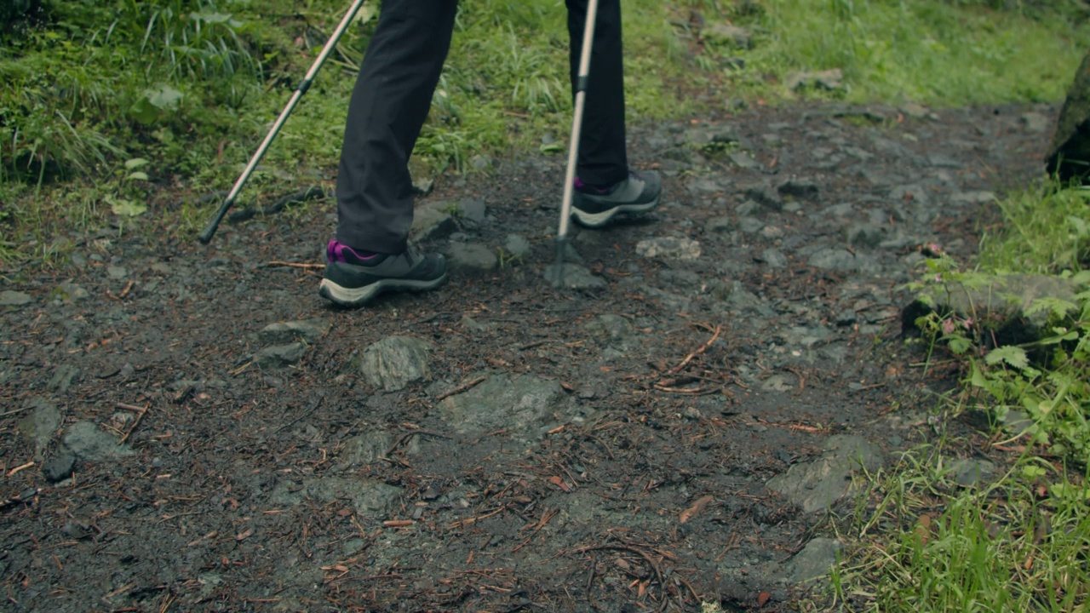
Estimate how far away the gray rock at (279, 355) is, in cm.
278.7
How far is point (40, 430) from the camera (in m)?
2.418
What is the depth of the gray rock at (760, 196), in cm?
436.7
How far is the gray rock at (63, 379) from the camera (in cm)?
262.1
